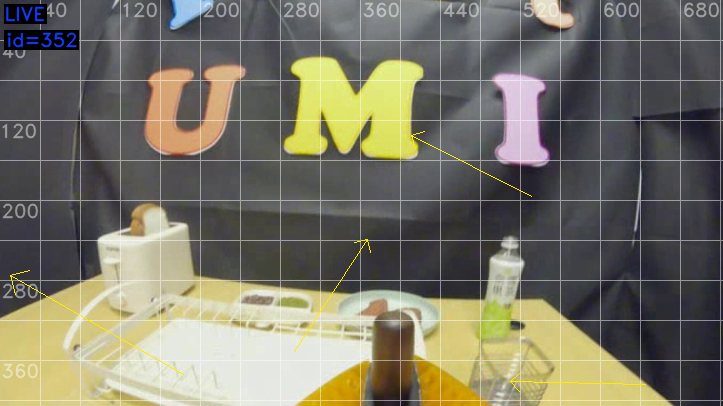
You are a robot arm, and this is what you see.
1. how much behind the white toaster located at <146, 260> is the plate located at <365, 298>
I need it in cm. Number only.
16.6
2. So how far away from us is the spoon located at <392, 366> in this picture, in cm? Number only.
9.6
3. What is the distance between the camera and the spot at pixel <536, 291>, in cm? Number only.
82.3
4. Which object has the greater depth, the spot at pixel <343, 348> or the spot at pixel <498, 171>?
spot at pixel <498, 171>
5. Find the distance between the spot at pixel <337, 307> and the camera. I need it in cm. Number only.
60.6
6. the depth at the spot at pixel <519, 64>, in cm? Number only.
81.1
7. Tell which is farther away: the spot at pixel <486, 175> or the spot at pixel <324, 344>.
spot at pixel <486, 175>
